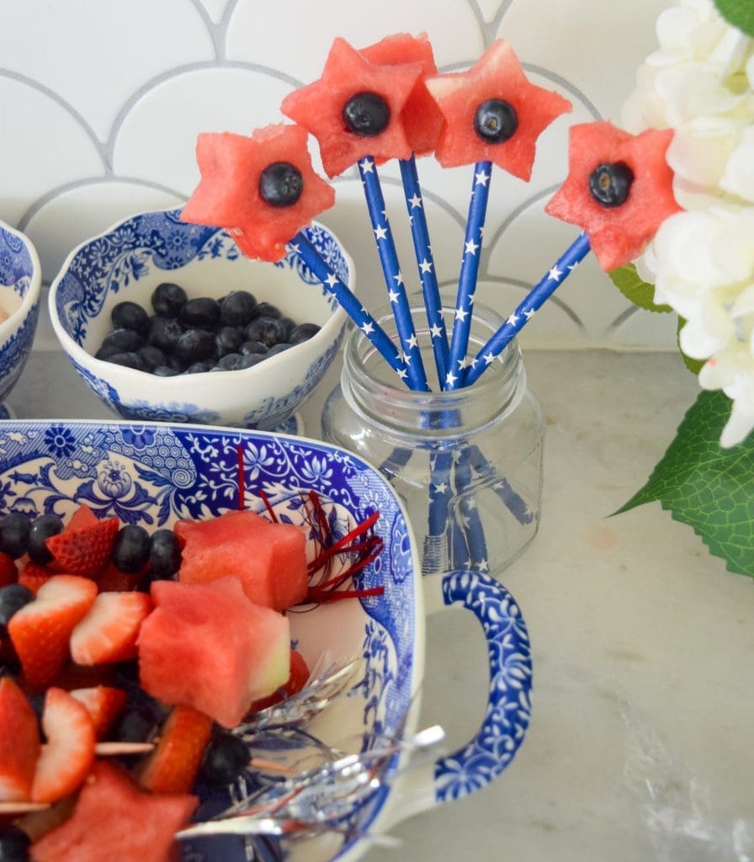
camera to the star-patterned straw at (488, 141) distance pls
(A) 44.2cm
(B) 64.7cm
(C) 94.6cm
A
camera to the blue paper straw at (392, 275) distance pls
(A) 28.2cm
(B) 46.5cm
B
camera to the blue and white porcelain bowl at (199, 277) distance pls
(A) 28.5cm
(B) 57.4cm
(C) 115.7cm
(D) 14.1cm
B
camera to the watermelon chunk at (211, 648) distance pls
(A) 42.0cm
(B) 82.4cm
A
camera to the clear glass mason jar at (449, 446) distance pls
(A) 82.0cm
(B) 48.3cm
B
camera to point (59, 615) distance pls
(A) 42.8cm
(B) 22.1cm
A
